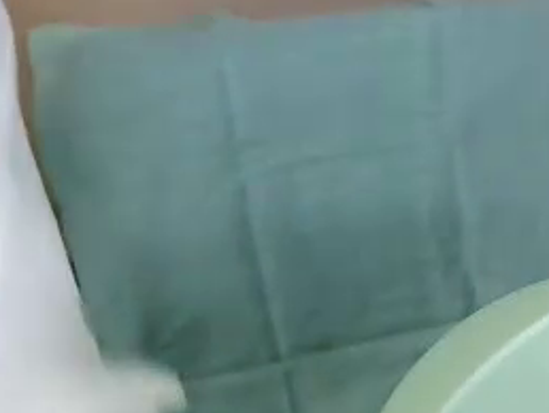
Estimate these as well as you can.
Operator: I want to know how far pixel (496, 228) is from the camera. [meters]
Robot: 0.41
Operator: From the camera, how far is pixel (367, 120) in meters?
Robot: 0.41
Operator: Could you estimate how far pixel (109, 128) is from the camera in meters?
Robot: 0.38
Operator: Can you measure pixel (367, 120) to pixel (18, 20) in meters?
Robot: 0.19
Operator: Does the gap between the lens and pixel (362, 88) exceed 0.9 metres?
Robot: No.
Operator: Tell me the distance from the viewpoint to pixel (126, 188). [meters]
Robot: 0.38
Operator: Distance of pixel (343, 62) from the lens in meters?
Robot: 0.41
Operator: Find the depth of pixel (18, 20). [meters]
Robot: 0.37
